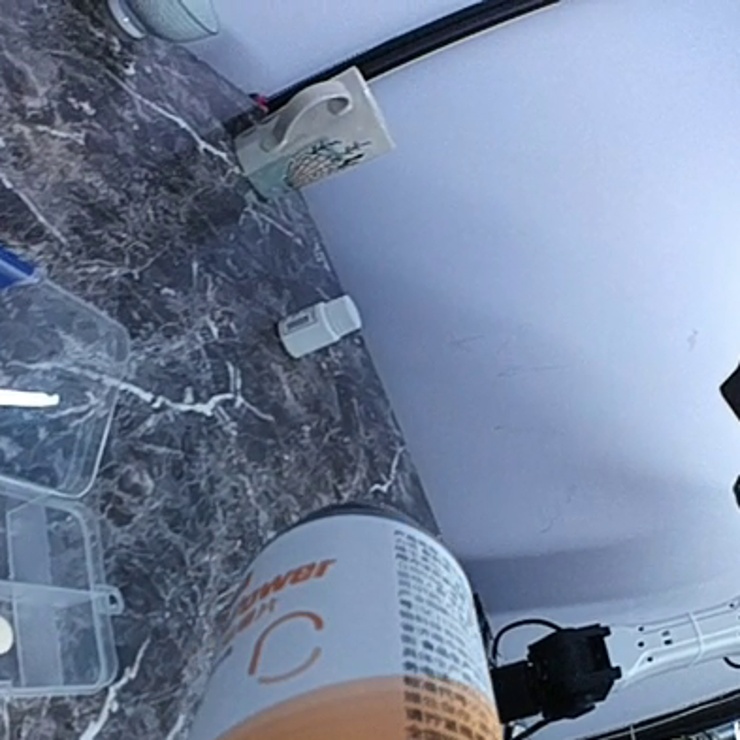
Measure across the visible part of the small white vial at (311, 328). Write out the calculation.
Actual size ≈ 6.2 cm
Endpoints: (282, 342), (354, 309)
Apparent size = √((354 − 282)² + (342 − 309)²) = 79 px
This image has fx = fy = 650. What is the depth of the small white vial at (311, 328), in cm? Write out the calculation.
Depth = focal length × actual size / apparent size = 650 × 6.2 / 79 = 51.0 cm
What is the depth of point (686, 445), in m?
0.74
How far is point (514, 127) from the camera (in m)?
0.74
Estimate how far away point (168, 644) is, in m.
0.26
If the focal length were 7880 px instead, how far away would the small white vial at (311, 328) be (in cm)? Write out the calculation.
Depth = focal length × actual size / apparent size = 7880 × 6.2 / 79 = 618.4 cm
